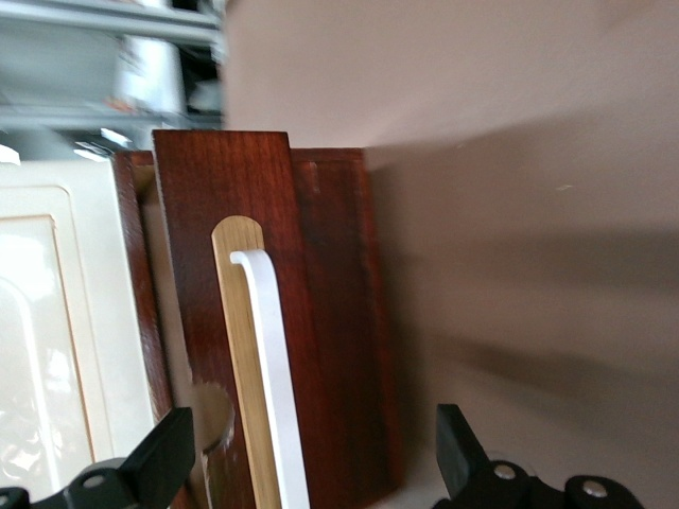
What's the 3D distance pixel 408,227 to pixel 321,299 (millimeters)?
It comes to 100 mm.
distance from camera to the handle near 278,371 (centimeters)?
It's roughly 21.4 cm from the lens.
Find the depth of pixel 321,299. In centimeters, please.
It's roughly 36.3 cm from the lens.
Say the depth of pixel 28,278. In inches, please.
Estimated at 10.6 in.
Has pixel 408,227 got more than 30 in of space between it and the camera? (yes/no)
No
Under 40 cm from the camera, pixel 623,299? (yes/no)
Yes
